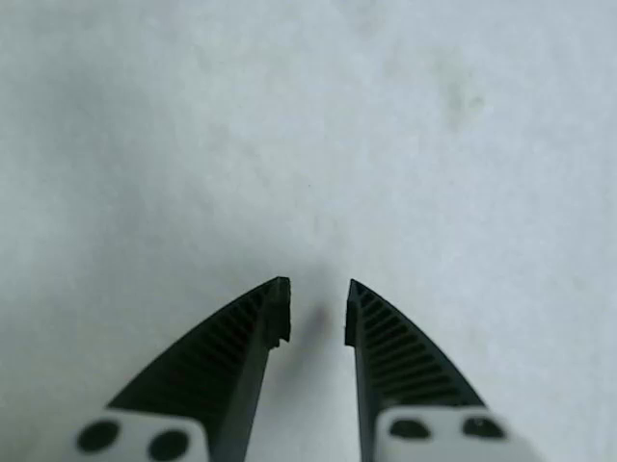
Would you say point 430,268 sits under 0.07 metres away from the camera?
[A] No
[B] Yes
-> [A] No
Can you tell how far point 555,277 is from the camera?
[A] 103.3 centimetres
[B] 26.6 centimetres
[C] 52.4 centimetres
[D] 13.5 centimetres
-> [D] 13.5 centimetres
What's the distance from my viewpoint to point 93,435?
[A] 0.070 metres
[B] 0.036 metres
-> [A] 0.070 metres
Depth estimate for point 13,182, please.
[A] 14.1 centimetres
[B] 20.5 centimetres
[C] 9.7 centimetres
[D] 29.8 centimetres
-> [A] 14.1 centimetres
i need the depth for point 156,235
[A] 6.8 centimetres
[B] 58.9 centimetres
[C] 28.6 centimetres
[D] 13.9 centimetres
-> [D] 13.9 centimetres
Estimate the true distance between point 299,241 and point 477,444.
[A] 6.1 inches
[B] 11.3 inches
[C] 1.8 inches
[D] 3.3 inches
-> [D] 3.3 inches
